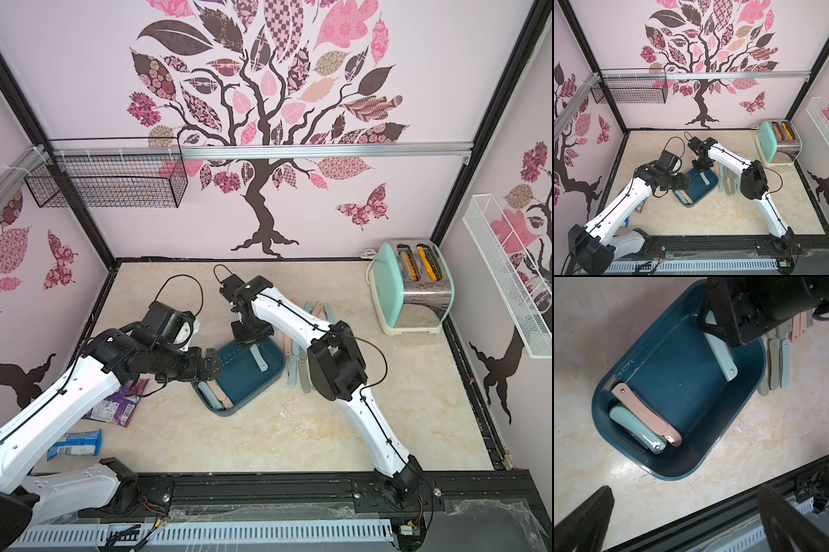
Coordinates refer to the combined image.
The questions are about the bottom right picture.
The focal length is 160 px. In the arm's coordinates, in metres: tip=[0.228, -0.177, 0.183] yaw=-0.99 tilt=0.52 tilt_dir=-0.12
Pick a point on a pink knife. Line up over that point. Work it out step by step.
Pink knife: pixel (647, 416)
Spot straight below the gripper: (649, 438)
Gap right in the picture ~ -0.003 m
Gap up in the picture ~ 0.030 m
Picture right, in the arm's axes = (cos(yaw), sin(yaw)) = (cos(-0.99), sin(-0.99)) = (0.549, -0.836)
Picture up, in the arm's axes = (-sin(yaw), cos(yaw)) = (0.836, 0.549)
Move = gap right * picture right + gap up * picture up = -0.003 * (0.549, -0.836) + 0.030 * (0.836, 0.549) = (0.023, 0.019) m
Goal = tip + move = (0.228, -0.177) + (0.023, 0.019) = (0.251, -0.158) m
Length of the move = sqrt(0.023**2 + 0.019**2) = 0.030 m
Lined up already (within 0.02 m)? 0.030 >= 0.02, so no
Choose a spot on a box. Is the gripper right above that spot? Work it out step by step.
Box: pixel (688, 409)
Spot straight below the gripper: (649, 438)
Gap right in the picture ~ 0.070 m
Gap up in the picture ~ 0.037 m
Picture right, in the arm's axes = (cos(yaw), sin(yaw)) = (cos(-0.99), sin(-0.99)) = (0.549, -0.836)
Picture up, in the arm's axes = (-sin(yaw), cos(yaw)) = (0.836, 0.549)
Move = gap right * picture right + gap up * picture up = 0.070 * (0.549, -0.836) + 0.037 * (0.836, 0.549) = (0.069, -0.038) m
Goal = tip + move = (0.228, -0.177) + (0.069, -0.038) = (0.297, -0.215) m
Length of the move = sqrt(0.069**2 + (-0.038)**2) = 0.079 m
Lined up (within 0.02 m)? 0.079 >= 0.02, so no
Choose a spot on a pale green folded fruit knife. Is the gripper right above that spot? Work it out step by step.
Pale green folded fruit knife: pixel (722, 357)
Spot straight below the gripper: (649, 438)
Gap right in the picture ~ 0.102 m
Gap up in the picture ~ 0.111 m
Picture right, in the arm's axes = (cos(yaw), sin(yaw)) = (cos(-0.99), sin(-0.99)) = (0.549, -0.836)
Picture up, in the arm's axes = (-sin(yaw), cos(yaw)) = (0.836, 0.549)
Move = gap right * picture right + gap up * picture up = 0.102 * (0.549, -0.836) + 0.111 * (0.836, 0.549) = (0.149, -0.024) m
Goal = tip + move = (0.228, -0.177) + (0.149, -0.024) = (0.377, -0.201) m
Length of the move = sqrt(0.149**2 + (-0.024)**2) = 0.151 m
Lined up (within 0.02 m)? 0.151 >= 0.02, so no
